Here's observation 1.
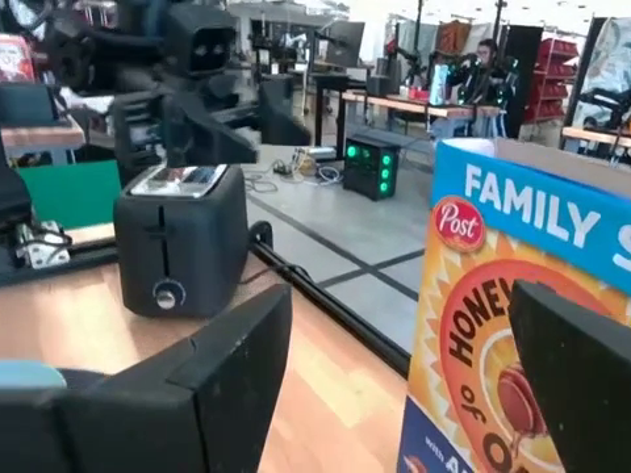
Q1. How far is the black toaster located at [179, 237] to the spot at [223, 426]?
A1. Around 0.51 metres

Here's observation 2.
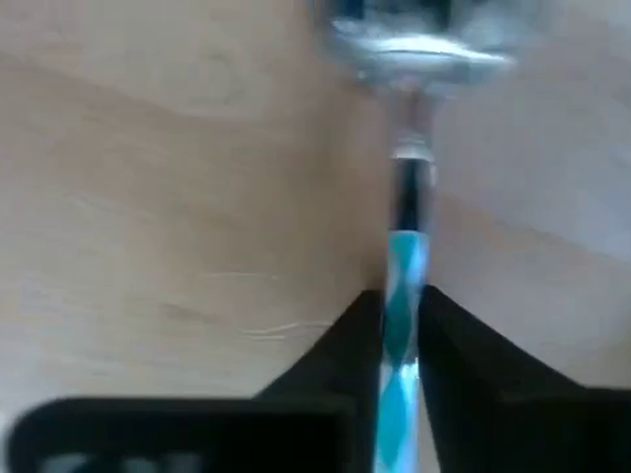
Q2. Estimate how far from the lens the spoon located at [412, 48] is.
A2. Around 0.08 metres

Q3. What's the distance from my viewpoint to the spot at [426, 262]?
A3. Around 0.10 metres

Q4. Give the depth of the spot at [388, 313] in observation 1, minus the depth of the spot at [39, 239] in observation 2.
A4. 2.02 metres

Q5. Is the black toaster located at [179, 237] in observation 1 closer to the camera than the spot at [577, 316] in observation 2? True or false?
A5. False

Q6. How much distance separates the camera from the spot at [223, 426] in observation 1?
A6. Around 0.07 metres

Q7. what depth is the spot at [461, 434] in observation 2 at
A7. Around 0.07 metres

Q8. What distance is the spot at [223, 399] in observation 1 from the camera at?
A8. Around 0.07 metres

